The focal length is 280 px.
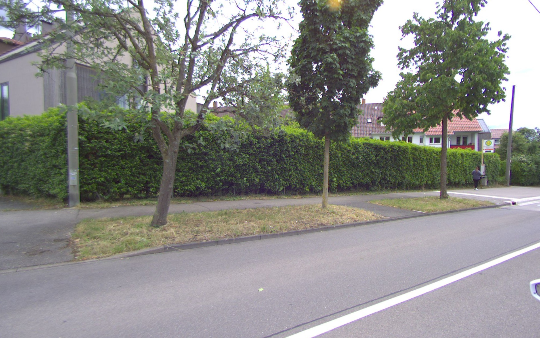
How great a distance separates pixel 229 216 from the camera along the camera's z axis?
7279 mm

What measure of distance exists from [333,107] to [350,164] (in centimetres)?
778

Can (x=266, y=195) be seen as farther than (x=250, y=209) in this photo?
Yes

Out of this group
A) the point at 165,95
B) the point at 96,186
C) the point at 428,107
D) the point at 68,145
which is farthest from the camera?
the point at 428,107

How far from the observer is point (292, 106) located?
943 cm

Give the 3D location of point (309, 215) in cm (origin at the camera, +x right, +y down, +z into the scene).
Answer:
(109, 125, 773)

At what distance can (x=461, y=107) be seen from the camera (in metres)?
12.9

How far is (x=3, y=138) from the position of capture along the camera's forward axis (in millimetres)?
9796

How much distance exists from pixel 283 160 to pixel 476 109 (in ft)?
32.0

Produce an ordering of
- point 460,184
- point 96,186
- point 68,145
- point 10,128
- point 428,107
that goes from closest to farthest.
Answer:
point 68,145 → point 96,186 → point 10,128 → point 428,107 → point 460,184

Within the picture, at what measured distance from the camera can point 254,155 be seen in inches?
462

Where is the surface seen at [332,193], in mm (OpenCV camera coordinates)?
(3111, 1168, 13756)

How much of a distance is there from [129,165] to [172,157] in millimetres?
4133

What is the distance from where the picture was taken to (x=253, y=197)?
37.2 ft

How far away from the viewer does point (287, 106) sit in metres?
9.19

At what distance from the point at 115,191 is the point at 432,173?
19354 millimetres

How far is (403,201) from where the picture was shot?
37.2 feet

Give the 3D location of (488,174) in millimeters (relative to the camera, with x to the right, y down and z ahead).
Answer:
(20122, 480, 25535)

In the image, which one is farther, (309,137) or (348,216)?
(309,137)

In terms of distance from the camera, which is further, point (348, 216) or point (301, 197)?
point (301, 197)

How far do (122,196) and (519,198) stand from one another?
1960cm

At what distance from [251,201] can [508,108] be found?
29.2 m

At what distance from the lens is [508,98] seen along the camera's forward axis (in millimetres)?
26318
